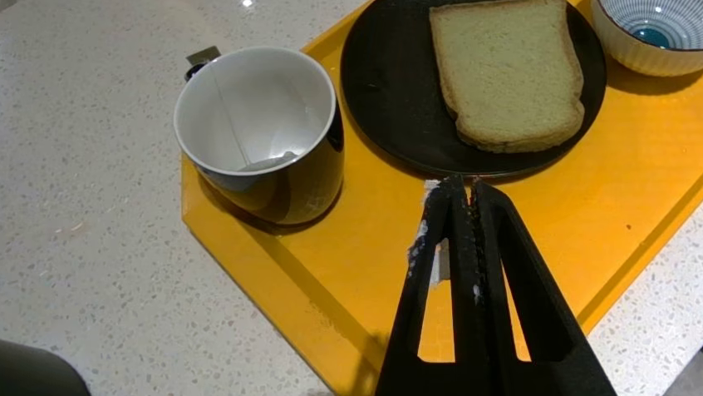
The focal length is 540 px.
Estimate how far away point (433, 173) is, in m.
0.388
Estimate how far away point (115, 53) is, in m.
0.449
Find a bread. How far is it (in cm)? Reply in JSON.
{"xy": [507, 72], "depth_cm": 40.4}
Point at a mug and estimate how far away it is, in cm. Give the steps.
Pixel: (258, 131)
Endpoints: (245, 48), (274, 224)
Apparent size = √((274 − 245)² + (224 − 48)²) = 178 px
True size ≈ 10.9 cm
Depth = focal length × true size / apparent size = 540 × 10.9 / 178 = 33.1 cm
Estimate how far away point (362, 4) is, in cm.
43.8
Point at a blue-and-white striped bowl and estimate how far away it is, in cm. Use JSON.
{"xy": [673, 1], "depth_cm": 43.0}
